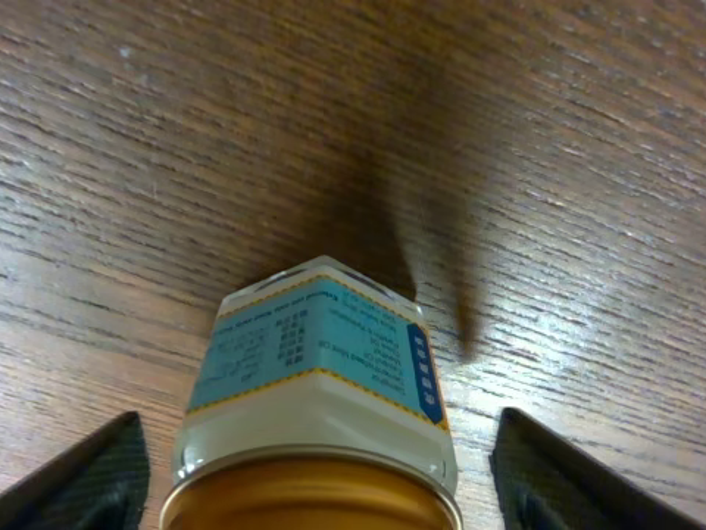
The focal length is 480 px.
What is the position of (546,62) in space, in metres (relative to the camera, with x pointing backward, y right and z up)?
(-0.074, 0.029, 0.031)

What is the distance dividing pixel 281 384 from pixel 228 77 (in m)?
0.05

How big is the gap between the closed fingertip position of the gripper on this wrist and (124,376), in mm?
49

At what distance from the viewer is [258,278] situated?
0.306ft

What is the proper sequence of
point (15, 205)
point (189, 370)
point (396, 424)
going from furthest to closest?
point (189, 370) → point (15, 205) → point (396, 424)

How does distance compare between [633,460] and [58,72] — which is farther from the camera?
[633,460]

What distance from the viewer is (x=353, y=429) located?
5.8 cm

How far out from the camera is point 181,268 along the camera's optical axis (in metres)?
0.09

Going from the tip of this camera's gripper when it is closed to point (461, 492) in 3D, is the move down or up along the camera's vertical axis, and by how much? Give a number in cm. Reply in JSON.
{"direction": "down", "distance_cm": 2.8}

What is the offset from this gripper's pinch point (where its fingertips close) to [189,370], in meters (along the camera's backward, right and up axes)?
(-0.012, -0.031, 0.010)

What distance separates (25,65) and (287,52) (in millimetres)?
42

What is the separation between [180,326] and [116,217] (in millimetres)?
27

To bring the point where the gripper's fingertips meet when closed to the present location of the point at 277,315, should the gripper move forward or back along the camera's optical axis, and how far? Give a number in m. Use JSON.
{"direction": "back", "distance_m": 0.018}

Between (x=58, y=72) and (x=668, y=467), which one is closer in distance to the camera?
(x=58, y=72)

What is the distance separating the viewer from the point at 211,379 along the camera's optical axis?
0.07 meters

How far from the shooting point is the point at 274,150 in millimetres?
80

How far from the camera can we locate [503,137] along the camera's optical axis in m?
0.08

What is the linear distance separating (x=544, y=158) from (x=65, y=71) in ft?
0.26

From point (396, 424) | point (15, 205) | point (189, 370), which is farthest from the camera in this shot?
point (189, 370)

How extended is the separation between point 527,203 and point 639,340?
0.04m

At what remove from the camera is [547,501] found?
2.95 inches

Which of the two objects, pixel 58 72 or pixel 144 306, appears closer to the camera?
pixel 58 72

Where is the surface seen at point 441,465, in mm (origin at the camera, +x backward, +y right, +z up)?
(-64, 12, -27)

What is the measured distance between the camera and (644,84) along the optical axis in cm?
7.6

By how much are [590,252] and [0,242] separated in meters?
0.11

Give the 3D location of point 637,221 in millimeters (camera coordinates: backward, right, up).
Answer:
(-88, 51, 8)

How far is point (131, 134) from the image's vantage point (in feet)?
0.26
